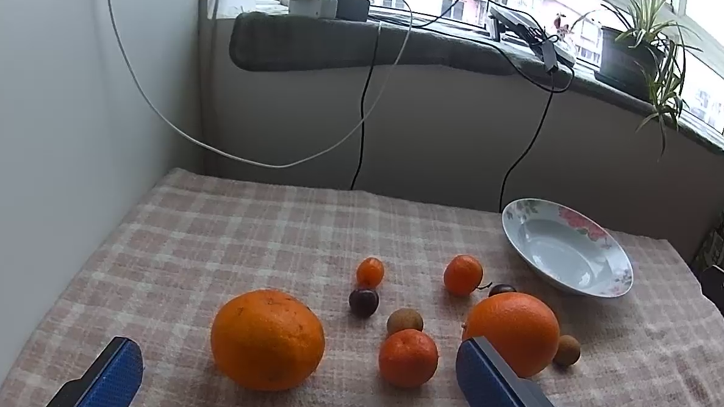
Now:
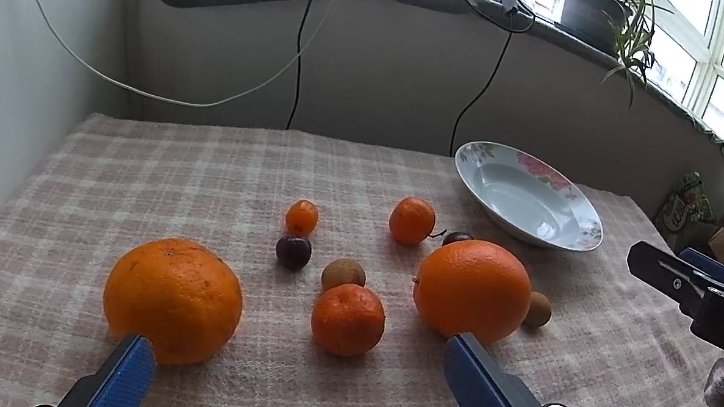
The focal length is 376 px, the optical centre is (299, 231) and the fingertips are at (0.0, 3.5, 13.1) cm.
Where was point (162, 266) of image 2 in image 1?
[265, 312]
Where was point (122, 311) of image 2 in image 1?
[231, 347]
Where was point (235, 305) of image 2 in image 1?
[320, 345]
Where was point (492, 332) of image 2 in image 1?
[525, 370]
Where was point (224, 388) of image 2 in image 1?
out of view
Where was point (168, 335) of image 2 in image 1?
[269, 367]
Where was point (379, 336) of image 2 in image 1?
[432, 372]
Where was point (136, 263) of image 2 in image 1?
[242, 309]
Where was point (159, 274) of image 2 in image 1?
[263, 318]
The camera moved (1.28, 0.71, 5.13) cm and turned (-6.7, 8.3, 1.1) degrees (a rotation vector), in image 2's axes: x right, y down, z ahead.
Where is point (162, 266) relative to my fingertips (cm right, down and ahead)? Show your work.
Match in image 1: (265, 312)
Lens distortion: too large to triangulate
Depth ≈ 16.7 cm
Right of the camera ≈ -6.4 cm
Down from the camera ≈ 1.6 cm
From the fingertips = (right, down, depth) - fingertips = (-6.4, 1.6, 16.7) - (0.0, 3.5, 13.1) = (-6.4, -1.9, 3.6) cm
Is that point where the fingertips would close? no
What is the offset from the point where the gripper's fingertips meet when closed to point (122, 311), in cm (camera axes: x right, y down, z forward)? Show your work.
Match in image 1: (231, 347)
Lens distortion: too large to triangulate
Depth ≈ 15.7 cm
Right of the camera ≈ -8.2 cm
Down from the camera ≈ 3.7 cm
From the fingertips = (right, down, depth) - fingertips = (-8.2, 3.7, 15.7) - (0.0, 3.5, 13.1) = (-8.2, 0.2, 2.6) cm
Is that point where the fingertips would close? no
